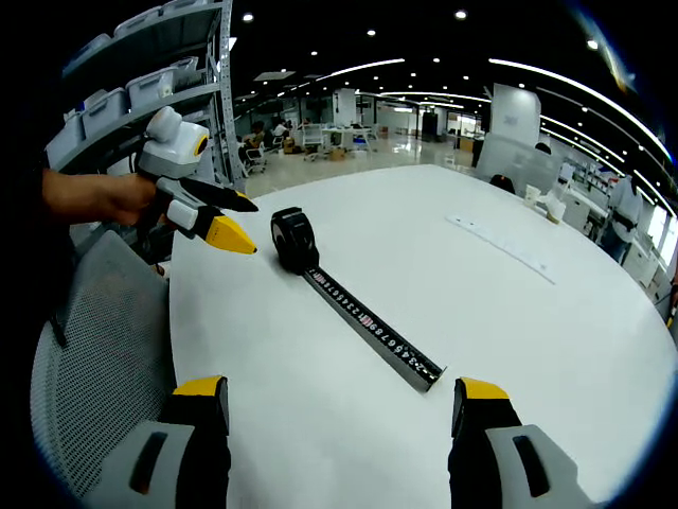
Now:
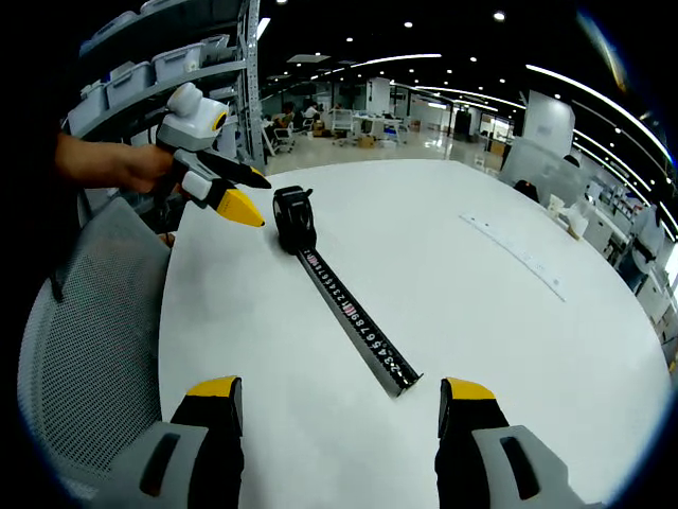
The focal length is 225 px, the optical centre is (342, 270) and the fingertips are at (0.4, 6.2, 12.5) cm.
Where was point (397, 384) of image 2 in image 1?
[425, 380]
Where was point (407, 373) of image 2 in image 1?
[432, 369]
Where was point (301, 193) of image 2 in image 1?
[300, 214]
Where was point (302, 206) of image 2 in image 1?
[304, 227]
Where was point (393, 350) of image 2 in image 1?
[415, 351]
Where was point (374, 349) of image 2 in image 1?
[397, 353]
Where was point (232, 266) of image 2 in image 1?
[238, 293]
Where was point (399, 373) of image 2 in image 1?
[425, 371]
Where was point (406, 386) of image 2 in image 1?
[433, 381]
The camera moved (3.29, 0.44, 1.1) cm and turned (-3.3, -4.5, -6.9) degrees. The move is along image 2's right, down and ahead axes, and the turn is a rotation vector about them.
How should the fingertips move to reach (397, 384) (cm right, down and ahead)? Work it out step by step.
Same point in image 1: (425, 380)
Lens distortion: too large to triangulate
Estimated depth ≈ 17.2 cm
Right of the camera ≈ 4.7 cm
Down from the camera ≈ 9.8 cm
Offset = (right, down, depth) − fingertips = (4.7, 9.8, 17.2) − (0.4, 6.2, 12.5) = (4.3, 3.6, 4.7) cm
Between the fingers? no
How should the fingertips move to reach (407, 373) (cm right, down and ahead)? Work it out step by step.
Same point in image 1: (432, 369)
Lens distortion: too large to triangulate
Estimated depth ≈ 17.7 cm
Right of the camera ≈ 5.7 cm
Down from the camera ≈ 9.0 cm
Offset = (right, down, depth) − fingertips = (5.7, 9.0, 17.7) − (0.4, 6.2, 12.5) = (5.3, 2.8, 5.2) cm
Between the fingers? no
